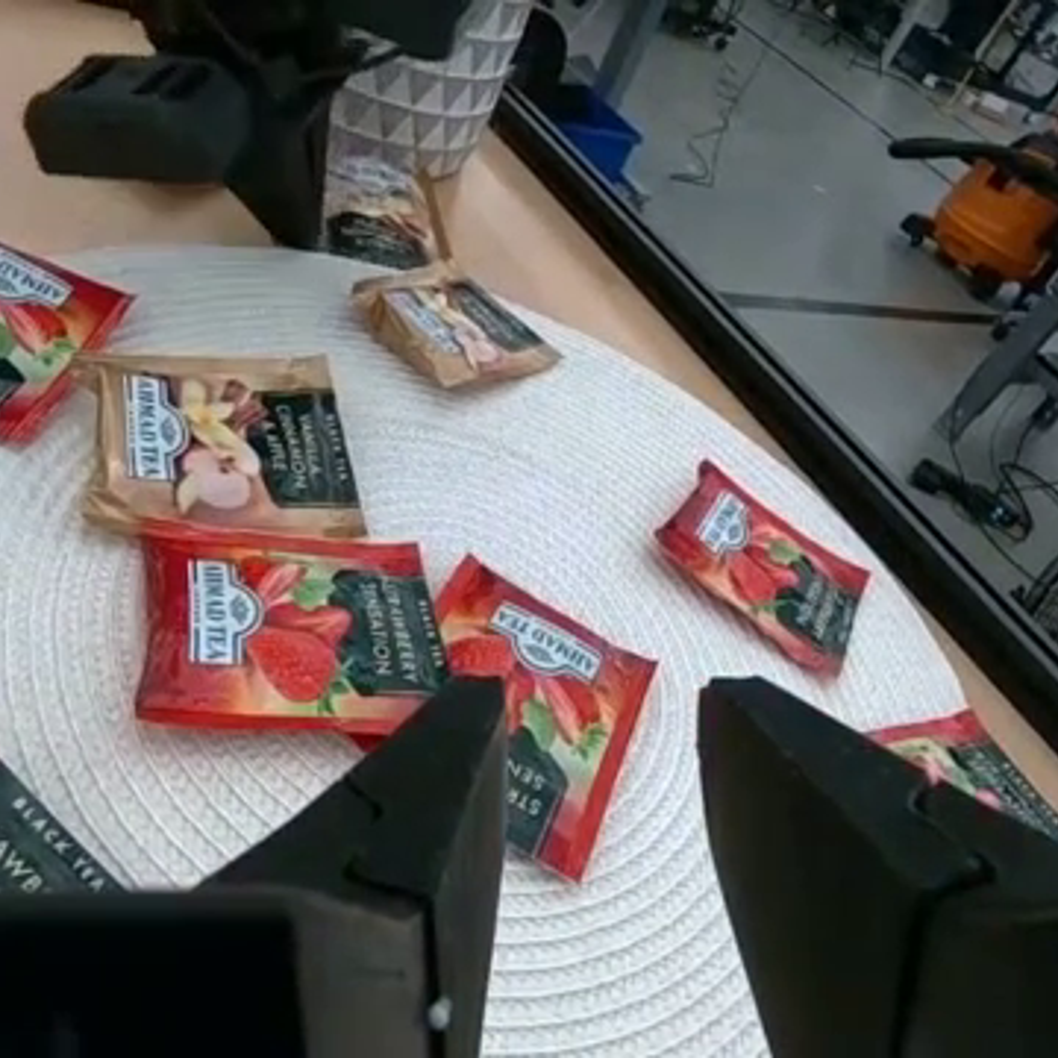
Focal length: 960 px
1. Across, is the brown tea sachet at (221, 427) bigger than 3 cm?
Yep.
2. If you stretched a string from the brown tea sachet at (221, 427) straight to the red sachet at (730, 542), how long would it be?
17.5 cm.
